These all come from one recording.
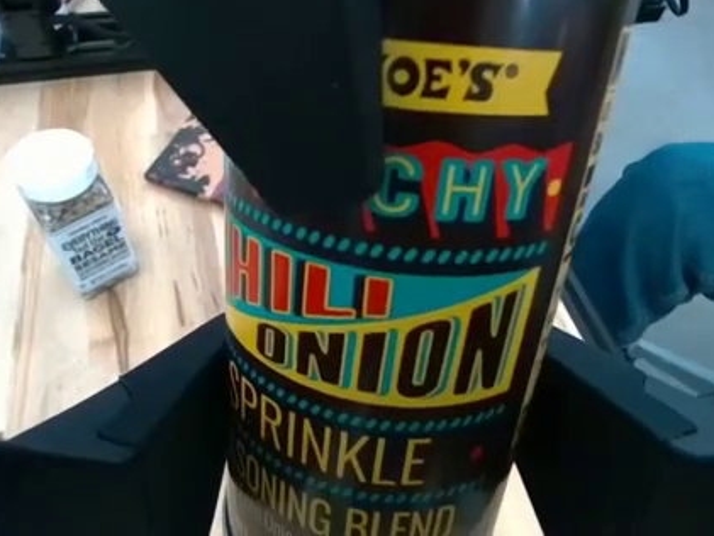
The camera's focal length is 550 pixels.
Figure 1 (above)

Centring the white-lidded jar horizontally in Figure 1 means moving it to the right.
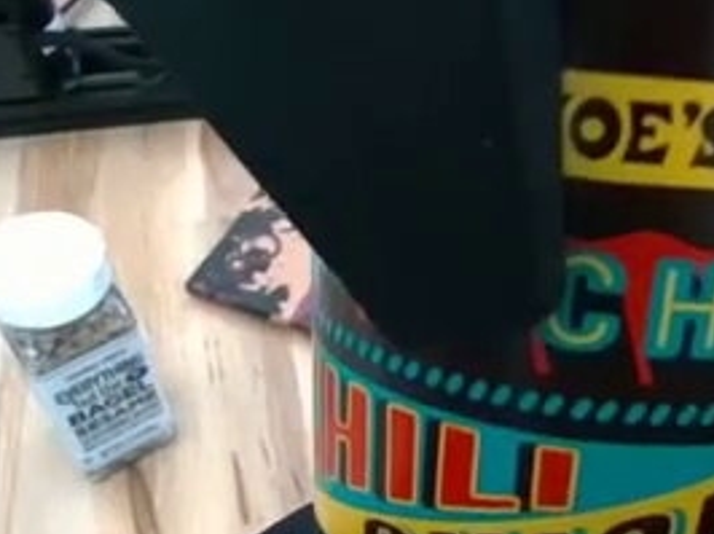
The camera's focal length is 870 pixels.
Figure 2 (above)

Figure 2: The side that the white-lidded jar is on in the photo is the left.
